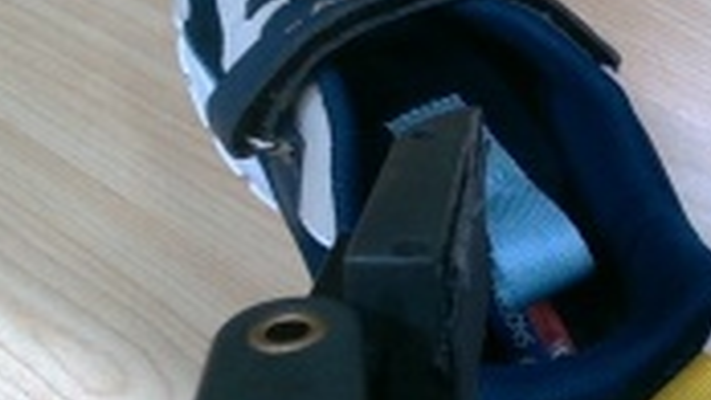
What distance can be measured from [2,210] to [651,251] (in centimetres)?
18.9

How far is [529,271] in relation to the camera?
18.9 cm

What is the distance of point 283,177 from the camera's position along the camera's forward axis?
0.185m

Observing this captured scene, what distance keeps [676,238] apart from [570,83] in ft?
0.129

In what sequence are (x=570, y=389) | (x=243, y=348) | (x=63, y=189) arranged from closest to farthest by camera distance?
(x=243, y=348) < (x=570, y=389) < (x=63, y=189)

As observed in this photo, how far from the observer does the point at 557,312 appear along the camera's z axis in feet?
0.641

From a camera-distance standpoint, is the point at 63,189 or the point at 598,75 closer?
the point at 598,75

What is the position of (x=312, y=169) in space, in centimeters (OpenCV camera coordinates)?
(-0.7, -0.6, 17.4)

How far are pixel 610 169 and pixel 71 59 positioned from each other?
18.0 cm

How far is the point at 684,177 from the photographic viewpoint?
9.90 inches

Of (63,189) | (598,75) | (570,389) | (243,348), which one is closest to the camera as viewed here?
(243,348)

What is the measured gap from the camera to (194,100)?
273mm

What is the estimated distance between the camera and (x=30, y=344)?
0.863 ft

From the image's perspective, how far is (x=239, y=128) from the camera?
174 millimetres

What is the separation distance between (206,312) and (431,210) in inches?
7.28

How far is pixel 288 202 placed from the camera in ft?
0.622

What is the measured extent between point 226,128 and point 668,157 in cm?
14.0

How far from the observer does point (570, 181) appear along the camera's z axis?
0.648 feet

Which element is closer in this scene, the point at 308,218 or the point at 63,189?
the point at 308,218

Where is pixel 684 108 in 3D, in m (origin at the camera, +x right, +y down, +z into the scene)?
(0.100, -0.028, 0.258)

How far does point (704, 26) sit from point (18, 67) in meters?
0.212

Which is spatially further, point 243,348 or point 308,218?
point 308,218

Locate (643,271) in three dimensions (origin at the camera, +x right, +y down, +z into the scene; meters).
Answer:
(0.055, 0.014, 0.167)
